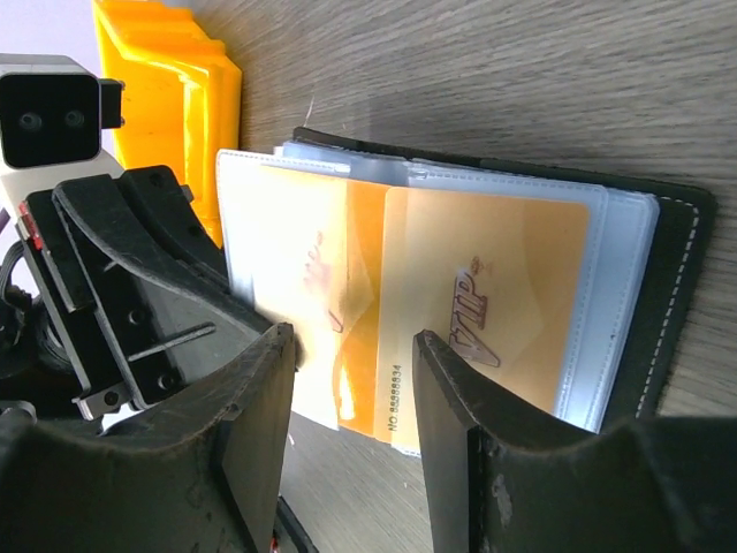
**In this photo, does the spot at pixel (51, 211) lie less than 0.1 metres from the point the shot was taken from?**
no

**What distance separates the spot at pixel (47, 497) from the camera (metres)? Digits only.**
0.037

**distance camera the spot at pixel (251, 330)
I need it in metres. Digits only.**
0.174

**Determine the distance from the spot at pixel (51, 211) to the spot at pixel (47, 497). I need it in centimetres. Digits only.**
19.9

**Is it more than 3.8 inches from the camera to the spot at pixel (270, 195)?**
yes

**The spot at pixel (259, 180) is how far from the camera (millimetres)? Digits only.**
161

